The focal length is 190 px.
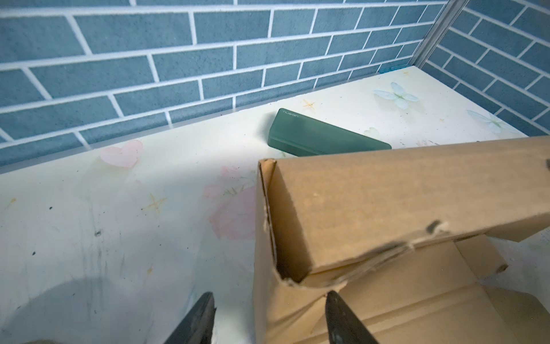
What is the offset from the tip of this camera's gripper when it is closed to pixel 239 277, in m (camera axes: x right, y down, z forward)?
(-0.029, 0.039, 0.114)

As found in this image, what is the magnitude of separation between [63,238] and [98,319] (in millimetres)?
95

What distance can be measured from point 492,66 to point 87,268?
0.930m

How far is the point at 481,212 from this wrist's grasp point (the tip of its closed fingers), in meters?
0.114

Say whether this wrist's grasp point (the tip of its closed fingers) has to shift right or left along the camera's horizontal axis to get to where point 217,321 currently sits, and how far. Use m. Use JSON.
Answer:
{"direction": "left", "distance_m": 0.047}

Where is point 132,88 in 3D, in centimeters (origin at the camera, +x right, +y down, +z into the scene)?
(-19.4, -13.4, 27.8)

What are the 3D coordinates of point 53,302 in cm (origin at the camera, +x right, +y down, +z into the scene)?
(-19.6, 9.7, 17.6)

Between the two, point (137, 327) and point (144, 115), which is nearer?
point (137, 327)

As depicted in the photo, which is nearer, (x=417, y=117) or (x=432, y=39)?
(x=417, y=117)

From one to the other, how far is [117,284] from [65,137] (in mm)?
230

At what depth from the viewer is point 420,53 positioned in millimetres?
617

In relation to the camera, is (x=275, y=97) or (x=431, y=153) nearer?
(x=431, y=153)

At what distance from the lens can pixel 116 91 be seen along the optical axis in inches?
10.63

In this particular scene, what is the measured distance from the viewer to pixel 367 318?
200mm

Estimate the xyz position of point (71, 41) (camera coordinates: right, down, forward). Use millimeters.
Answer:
(-217, -153, 214)

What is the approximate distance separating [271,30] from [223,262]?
1.130ft

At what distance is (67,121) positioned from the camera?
0.265 meters

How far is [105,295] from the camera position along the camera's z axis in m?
0.184

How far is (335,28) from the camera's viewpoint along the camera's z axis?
1.267 ft

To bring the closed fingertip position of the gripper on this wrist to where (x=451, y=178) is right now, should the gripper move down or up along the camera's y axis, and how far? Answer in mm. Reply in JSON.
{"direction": "up", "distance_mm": 56}

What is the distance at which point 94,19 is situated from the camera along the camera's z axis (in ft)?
0.696

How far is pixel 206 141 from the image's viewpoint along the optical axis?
307 millimetres

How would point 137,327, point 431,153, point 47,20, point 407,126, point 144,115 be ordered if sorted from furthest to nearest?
point 407,126 → point 144,115 → point 47,20 → point 137,327 → point 431,153

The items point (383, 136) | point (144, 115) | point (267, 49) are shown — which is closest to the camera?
point (144, 115)

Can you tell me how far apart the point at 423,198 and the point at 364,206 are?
34 millimetres

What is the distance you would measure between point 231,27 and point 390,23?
0.410 meters

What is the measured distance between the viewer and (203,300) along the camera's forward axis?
0.086 metres
